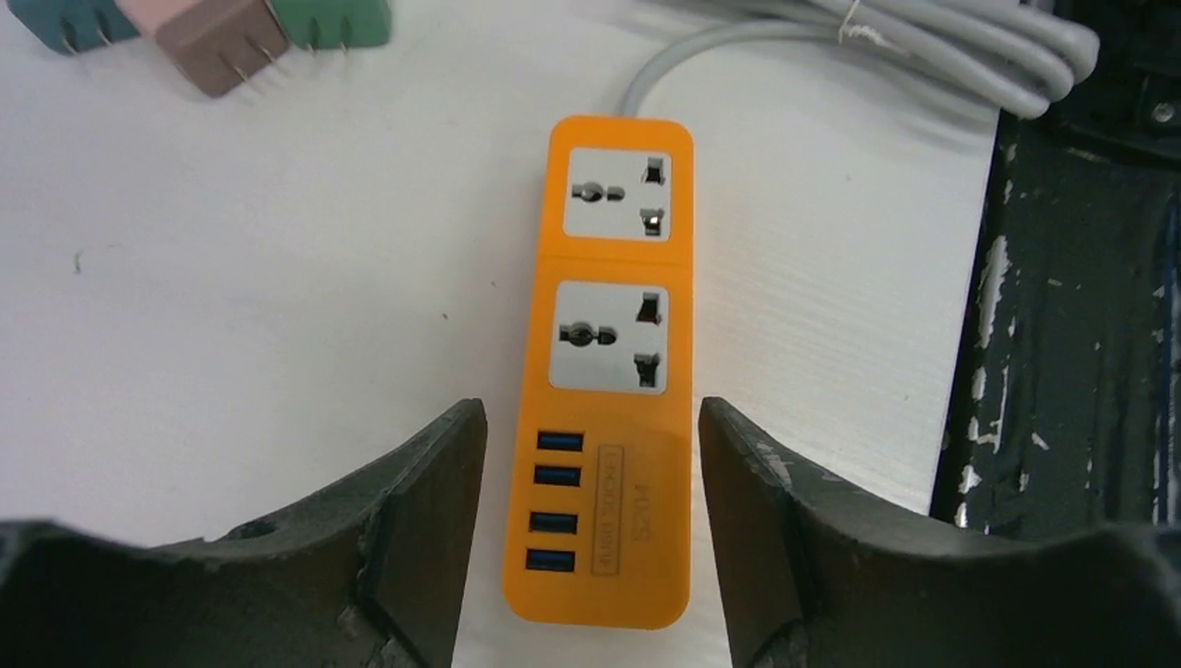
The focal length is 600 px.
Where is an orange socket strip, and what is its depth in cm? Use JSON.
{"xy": [596, 543], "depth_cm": 15.5}
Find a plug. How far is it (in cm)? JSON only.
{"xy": [75, 27], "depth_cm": 24.4}
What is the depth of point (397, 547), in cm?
8.3
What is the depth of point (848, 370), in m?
0.205
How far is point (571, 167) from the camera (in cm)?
19.7
